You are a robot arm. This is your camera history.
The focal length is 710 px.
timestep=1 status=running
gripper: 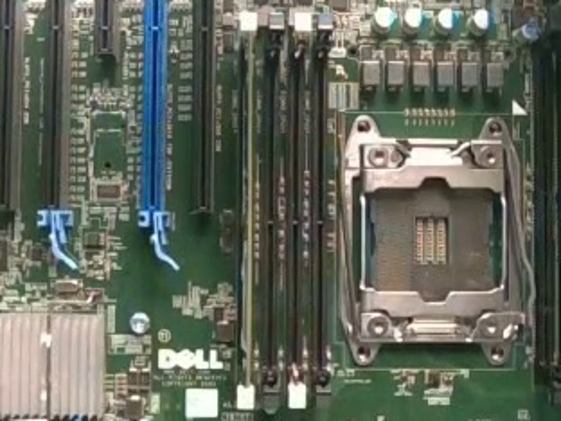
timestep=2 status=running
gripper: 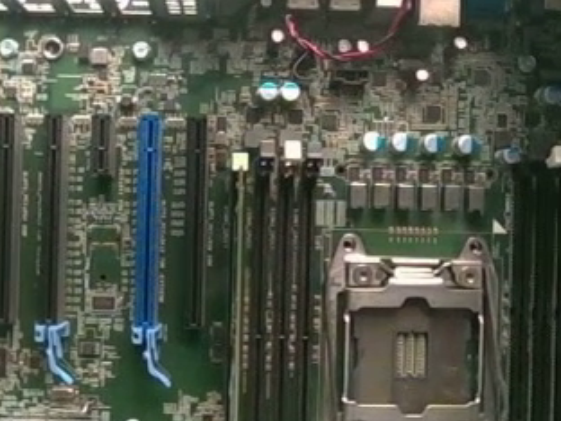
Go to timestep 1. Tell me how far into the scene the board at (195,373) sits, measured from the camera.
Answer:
295 millimeters.
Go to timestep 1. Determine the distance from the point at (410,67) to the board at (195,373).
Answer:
157 millimeters.
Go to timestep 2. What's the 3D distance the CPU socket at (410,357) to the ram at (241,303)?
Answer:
78 millimeters.
